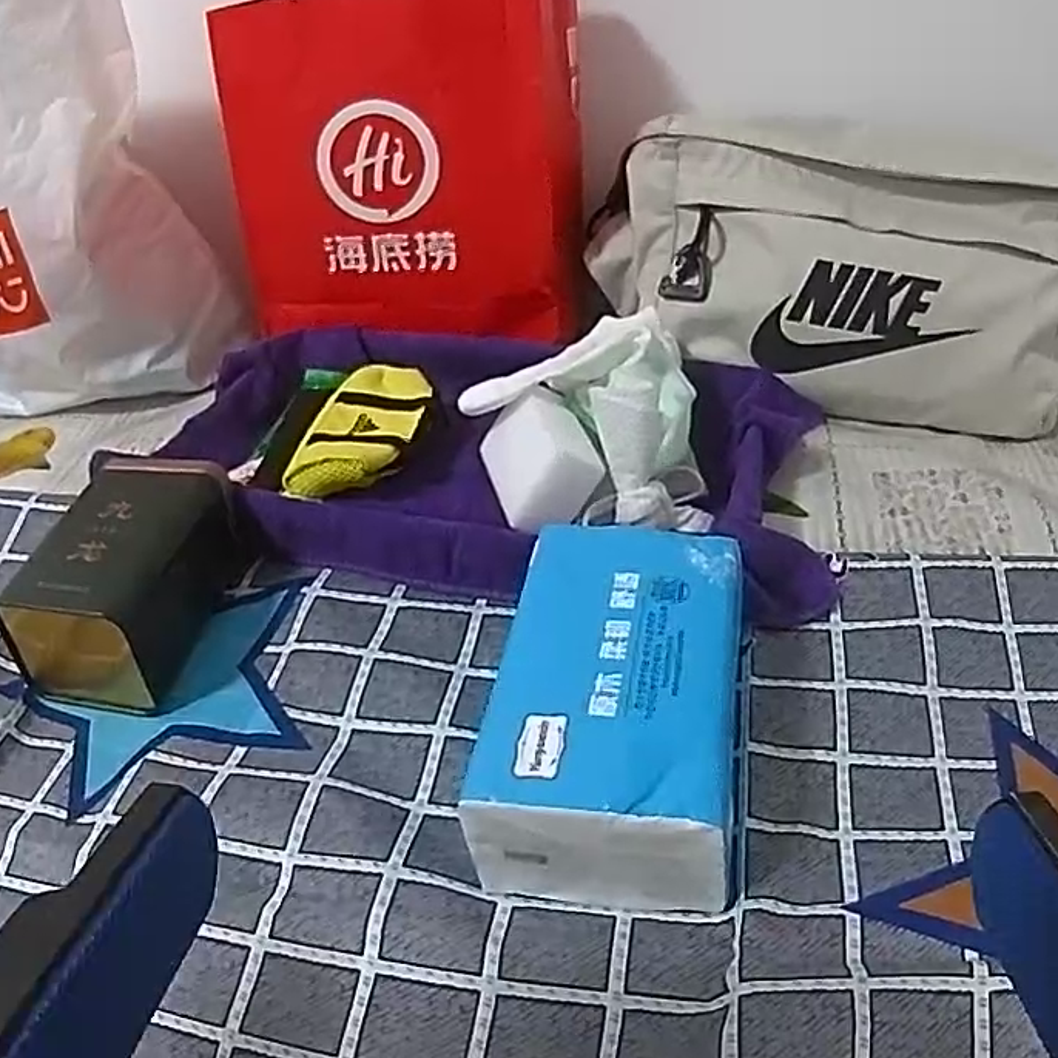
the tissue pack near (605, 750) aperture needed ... 8.8 centimetres
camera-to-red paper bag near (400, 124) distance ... 56.3 centimetres
